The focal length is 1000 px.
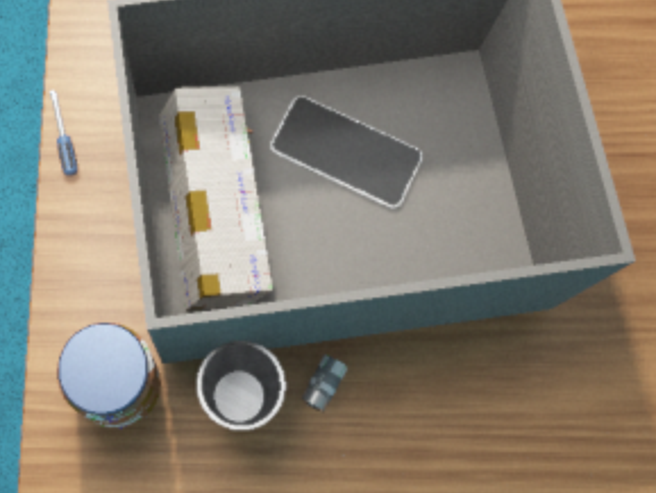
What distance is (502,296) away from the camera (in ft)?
3.061

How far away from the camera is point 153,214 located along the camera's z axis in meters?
1.049

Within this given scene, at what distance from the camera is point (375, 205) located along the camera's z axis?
1076mm

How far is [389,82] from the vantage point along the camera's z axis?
3.645ft

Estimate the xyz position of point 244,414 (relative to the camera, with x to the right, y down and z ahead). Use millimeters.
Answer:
(-84, 165, 1010)

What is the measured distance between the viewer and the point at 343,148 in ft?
3.540

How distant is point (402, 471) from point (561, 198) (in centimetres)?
30.4

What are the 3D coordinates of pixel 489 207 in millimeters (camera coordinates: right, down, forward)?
(167, -42, 1088)

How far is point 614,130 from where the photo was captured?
44.34 inches

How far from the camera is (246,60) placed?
1038 millimetres

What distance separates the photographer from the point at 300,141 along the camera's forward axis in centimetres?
107.6

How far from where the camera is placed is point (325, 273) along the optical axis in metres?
1.053

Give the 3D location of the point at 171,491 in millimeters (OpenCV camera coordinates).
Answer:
(-153, 238, 989)

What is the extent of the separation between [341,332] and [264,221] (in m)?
0.148
